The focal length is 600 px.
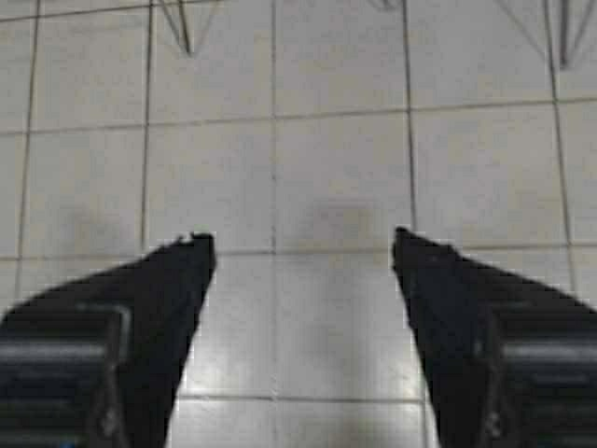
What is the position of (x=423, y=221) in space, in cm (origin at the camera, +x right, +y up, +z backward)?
(17.6, -2.1, -111.0)

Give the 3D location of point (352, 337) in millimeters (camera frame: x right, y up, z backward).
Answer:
(45, -230, -1088)

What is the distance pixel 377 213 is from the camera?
44.46 inches

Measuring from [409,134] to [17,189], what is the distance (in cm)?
80.5

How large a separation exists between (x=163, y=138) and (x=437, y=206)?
0.560 metres

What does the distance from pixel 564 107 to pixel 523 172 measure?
0.479 ft

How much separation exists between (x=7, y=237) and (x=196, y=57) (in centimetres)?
53.1

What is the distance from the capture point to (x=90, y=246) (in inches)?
47.09

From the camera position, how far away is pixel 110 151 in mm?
1227

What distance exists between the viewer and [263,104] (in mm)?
1206

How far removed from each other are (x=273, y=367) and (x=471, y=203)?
0.469 metres

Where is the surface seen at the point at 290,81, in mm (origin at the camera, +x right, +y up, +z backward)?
(-72, 257, -1206)

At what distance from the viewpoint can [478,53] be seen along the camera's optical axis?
3.815 ft

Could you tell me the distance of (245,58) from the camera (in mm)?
1229

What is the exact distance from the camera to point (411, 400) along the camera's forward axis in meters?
1.047

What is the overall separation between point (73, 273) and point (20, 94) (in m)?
0.405

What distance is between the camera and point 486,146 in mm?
1122

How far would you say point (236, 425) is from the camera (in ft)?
3.577
